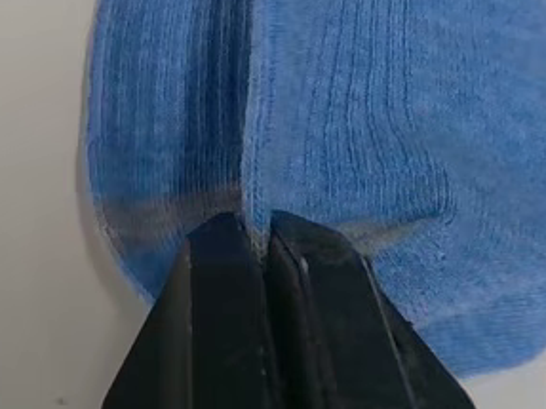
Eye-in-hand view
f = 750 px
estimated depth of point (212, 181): 5 in
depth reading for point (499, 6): 6 in
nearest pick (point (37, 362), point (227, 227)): point (227, 227)
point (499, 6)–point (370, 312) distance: 4 in
